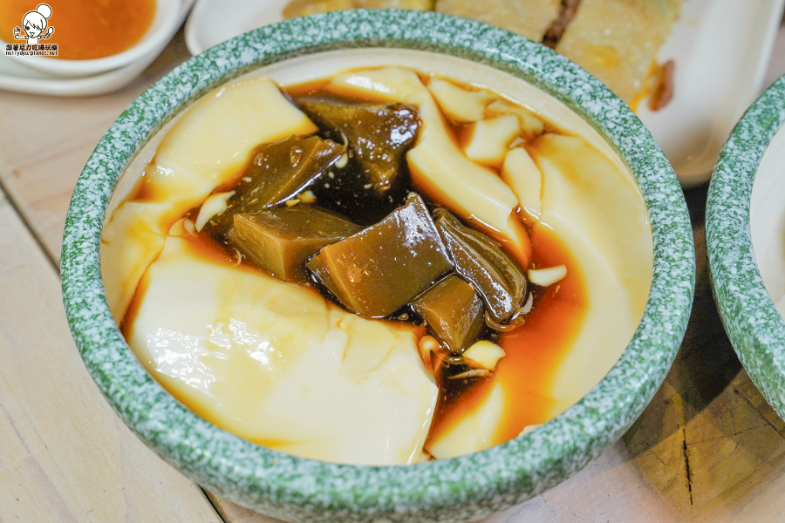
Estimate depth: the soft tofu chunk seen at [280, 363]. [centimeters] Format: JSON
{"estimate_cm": 19.8}
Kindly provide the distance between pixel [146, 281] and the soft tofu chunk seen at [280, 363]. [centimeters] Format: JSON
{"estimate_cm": 3.9}
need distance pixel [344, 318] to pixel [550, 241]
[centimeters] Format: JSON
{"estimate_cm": 5.5}
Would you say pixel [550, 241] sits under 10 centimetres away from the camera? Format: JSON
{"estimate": false}
